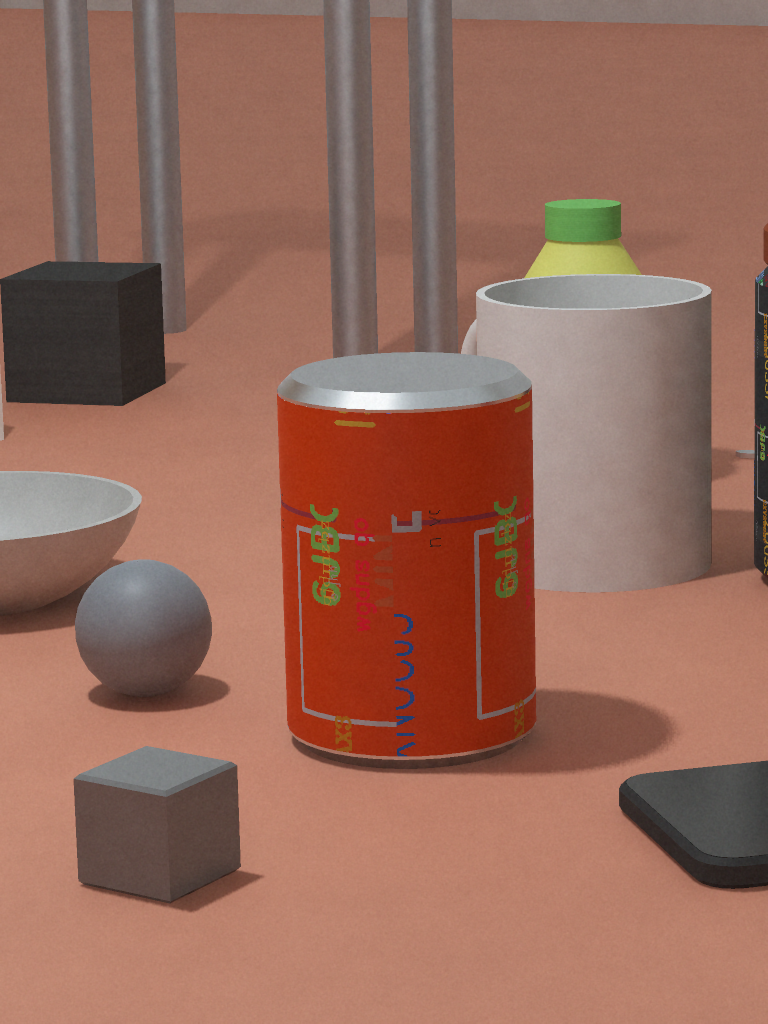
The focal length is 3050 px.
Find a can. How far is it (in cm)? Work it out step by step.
Position in the image: (408, 558)
Edge pixels: (403, 352), (414, 768)
Span in the image = √((414 − 403)² + (768 − 352)²) = 416 px
True span ≈ 12.6 cm
Distance from the camera = focal length × true span ÷ span in the image = 3050 × 12.6 ÷ 416 = 92.4 cm
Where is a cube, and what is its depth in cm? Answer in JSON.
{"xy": [83, 333], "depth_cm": 142.9}
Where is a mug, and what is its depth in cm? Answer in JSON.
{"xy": [611, 422], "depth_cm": 105.6}
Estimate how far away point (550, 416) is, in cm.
105.9
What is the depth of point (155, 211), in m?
1.617
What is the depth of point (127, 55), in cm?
358.9
